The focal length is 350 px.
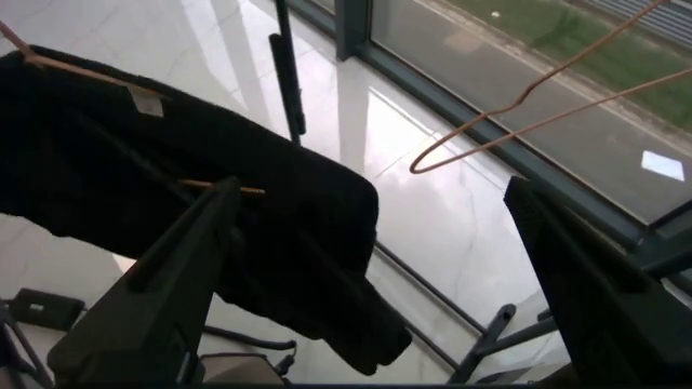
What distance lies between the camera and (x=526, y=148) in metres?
1.34

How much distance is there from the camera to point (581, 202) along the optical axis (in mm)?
1235

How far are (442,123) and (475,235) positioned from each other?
20.02 inches

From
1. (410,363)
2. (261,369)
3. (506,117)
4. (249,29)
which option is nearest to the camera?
(261,369)

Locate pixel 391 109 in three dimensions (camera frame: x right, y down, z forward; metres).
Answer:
(0.207, -0.362, 1.533)

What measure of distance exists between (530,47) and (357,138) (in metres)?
0.68

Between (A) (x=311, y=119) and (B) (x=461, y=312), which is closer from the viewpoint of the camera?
(B) (x=461, y=312)

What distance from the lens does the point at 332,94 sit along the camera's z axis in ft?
5.21

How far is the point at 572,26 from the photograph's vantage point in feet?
3.20

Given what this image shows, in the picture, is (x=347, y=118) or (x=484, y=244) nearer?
(x=484, y=244)

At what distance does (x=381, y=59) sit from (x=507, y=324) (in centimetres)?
120.3

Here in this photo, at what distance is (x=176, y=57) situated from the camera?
1.74m

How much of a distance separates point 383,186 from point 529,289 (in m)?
0.60

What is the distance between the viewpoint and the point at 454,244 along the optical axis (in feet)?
4.00

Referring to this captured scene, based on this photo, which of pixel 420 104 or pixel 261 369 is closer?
pixel 261 369

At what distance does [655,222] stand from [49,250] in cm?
208.5

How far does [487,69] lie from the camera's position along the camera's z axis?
128.2cm

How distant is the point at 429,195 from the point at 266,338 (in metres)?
0.75

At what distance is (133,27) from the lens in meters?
1.86

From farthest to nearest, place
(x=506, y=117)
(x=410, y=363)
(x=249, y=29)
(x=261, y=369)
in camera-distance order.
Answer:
(x=249, y=29) > (x=506, y=117) > (x=410, y=363) > (x=261, y=369)

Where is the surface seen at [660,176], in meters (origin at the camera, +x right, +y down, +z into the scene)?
(0.979, -0.049, 1.079)

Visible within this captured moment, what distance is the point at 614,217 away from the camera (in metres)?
1.21

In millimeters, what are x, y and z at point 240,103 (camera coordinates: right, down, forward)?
(-462, -400, 1570)
